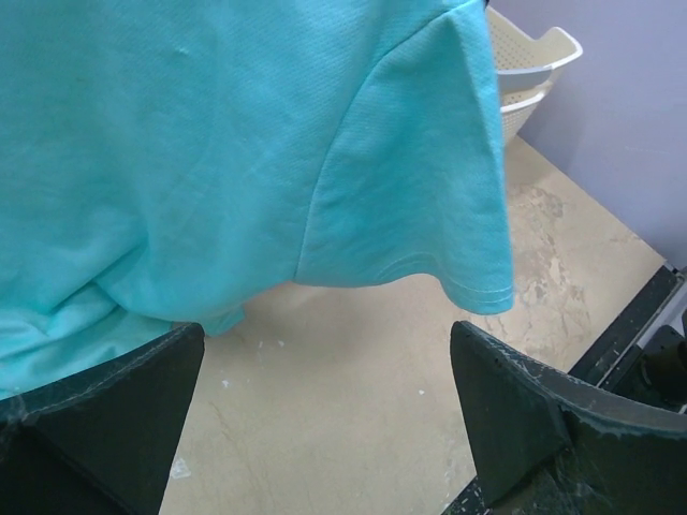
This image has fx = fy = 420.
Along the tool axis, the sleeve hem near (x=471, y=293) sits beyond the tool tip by 0.040 metres.
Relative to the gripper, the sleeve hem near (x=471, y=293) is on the right.
